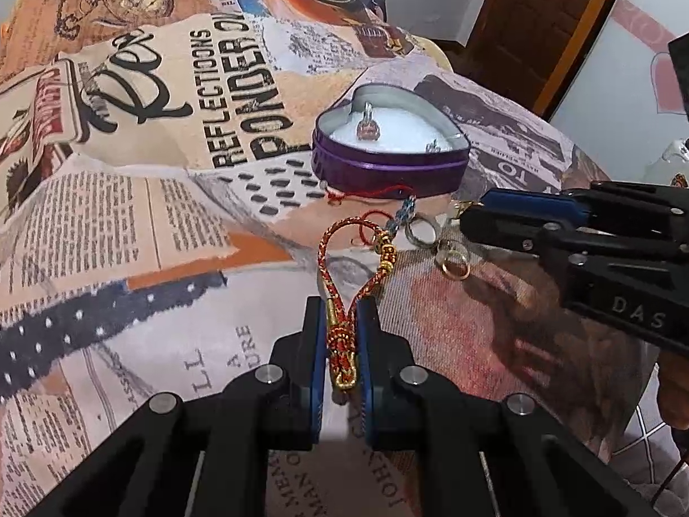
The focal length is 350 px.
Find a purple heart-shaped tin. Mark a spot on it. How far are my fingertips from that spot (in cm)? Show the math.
Where the fingertips would meet: pixel (343, 311), depth ≈ 13.1 cm
Purple heart-shaped tin: pixel (388, 164), depth ≈ 19.8 cm
Forward = object depth − fingertip depth = 19.8 − 13.1 = 6.7 cm
Right of the fingertips ≈ 2.6 cm
Down from the fingertips ≈ -6.7 cm
Total distance = √(forward² + right² + down²) = √(6.7² + 2.6² + (-6.7)²) = 9.8 cm
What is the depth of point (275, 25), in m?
0.36
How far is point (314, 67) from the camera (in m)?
0.33
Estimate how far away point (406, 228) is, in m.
0.20
